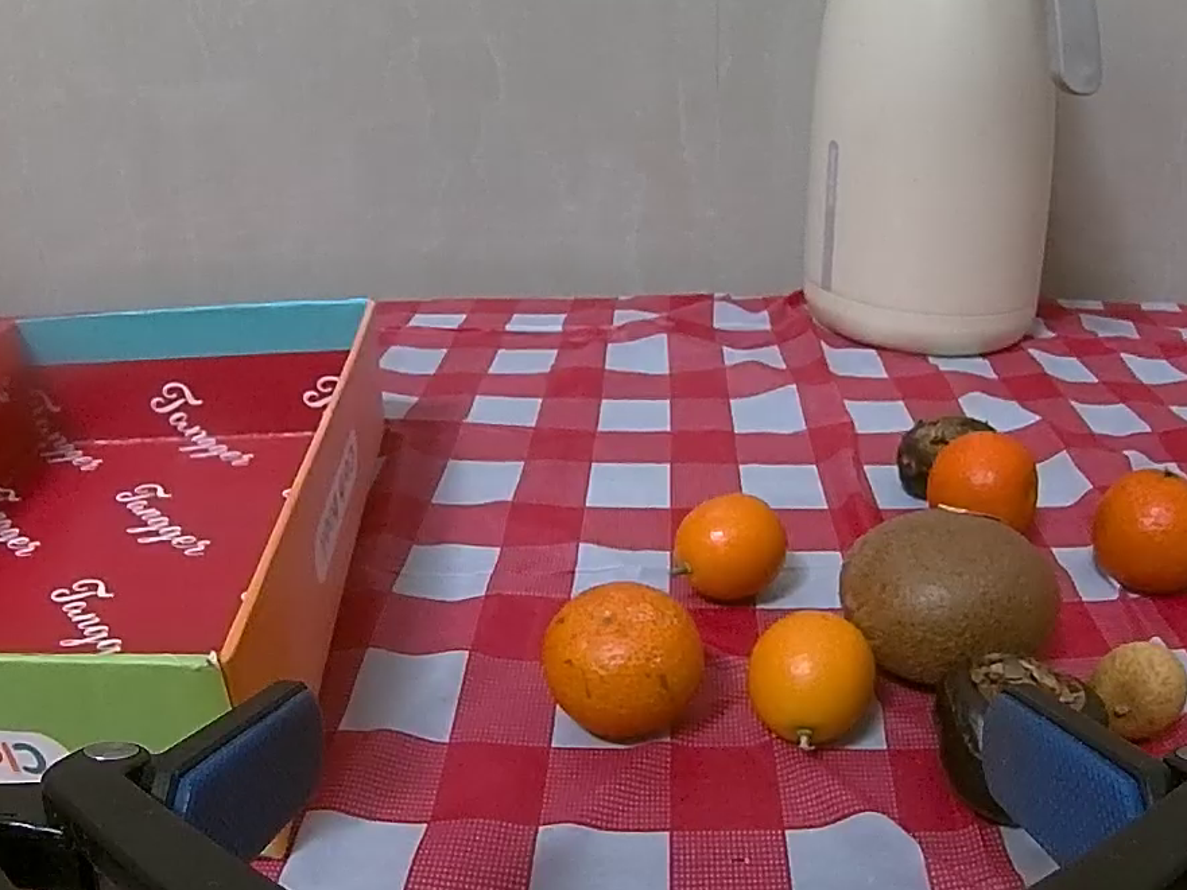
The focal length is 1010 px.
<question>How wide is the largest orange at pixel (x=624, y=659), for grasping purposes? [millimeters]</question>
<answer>40 mm</answer>
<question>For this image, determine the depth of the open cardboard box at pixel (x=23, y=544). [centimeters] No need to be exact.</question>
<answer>31 cm</answer>
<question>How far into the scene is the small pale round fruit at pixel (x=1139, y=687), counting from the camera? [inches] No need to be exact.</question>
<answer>9 in</answer>
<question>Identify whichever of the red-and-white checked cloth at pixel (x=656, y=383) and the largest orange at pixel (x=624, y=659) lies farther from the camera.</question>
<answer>the red-and-white checked cloth</answer>
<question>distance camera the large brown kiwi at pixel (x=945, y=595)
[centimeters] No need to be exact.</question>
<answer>25 cm</answer>
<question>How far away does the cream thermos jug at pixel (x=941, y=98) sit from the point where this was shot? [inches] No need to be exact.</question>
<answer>17 in</answer>
